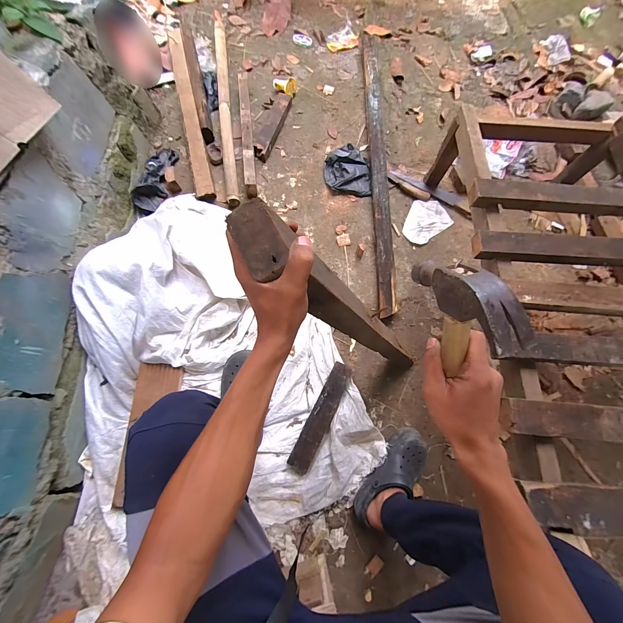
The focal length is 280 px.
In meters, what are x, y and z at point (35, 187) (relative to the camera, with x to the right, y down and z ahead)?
(-0.680, -0.305, 0.681)

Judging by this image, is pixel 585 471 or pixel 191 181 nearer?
pixel 585 471

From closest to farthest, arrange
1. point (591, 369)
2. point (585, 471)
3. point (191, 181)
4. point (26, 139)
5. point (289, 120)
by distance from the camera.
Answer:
point (26, 139) → point (585, 471) → point (591, 369) → point (191, 181) → point (289, 120)

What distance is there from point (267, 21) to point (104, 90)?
1.007 metres

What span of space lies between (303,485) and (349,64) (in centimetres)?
178.3

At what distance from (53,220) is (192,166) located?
50.3cm

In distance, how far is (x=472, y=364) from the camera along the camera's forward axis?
0.275 meters

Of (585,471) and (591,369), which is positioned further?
(591,369)

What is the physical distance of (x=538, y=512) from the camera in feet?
1.604

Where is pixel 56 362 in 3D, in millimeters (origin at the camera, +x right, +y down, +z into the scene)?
(-640, 129, 694)

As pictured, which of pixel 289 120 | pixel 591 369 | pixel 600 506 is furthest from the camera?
pixel 289 120

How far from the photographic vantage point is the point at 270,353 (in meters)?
0.287

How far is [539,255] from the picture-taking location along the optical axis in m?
0.664

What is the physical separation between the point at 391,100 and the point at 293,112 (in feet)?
1.474

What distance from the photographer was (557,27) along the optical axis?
1.413m

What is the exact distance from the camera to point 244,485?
11.21 inches

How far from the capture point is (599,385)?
2.906ft

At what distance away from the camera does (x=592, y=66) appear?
1314 mm

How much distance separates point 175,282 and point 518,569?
0.899 metres

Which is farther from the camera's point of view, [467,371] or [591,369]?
[591,369]

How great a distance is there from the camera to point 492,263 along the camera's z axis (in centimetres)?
69.6

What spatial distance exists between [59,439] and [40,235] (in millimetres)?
506

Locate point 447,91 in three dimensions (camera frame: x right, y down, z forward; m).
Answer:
(0.630, -1.019, 1.281)
